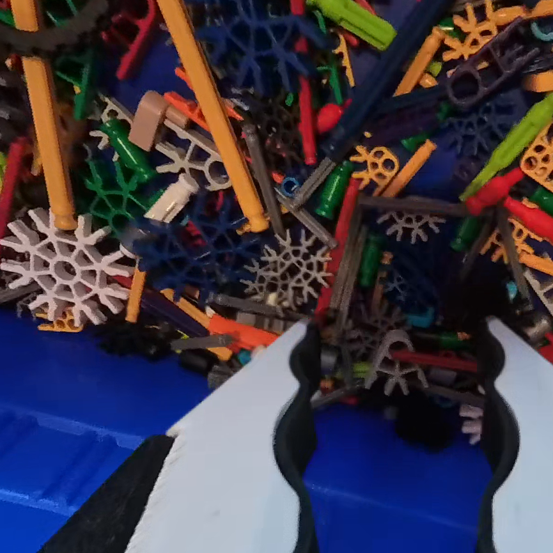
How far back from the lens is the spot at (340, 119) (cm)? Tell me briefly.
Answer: The spot at (340, 119) sits 14.9 cm from the camera.
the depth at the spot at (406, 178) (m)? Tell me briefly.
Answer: Relative to the camera, the spot at (406, 178) sits at a depth of 0.156 m.
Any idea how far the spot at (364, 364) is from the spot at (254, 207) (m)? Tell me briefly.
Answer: Measured in 3D, the distance from the spot at (364, 364) to the spot at (254, 207) is 0.063 m.
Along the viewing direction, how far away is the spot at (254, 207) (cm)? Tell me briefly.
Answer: Seen from the camera, the spot at (254, 207) lies at a depth of 16.7 cm.
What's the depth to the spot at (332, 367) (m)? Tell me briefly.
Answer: The z-distance from the camera to the spot at (332, 367) is 0.175 m.
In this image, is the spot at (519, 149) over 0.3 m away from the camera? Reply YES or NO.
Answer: NO.
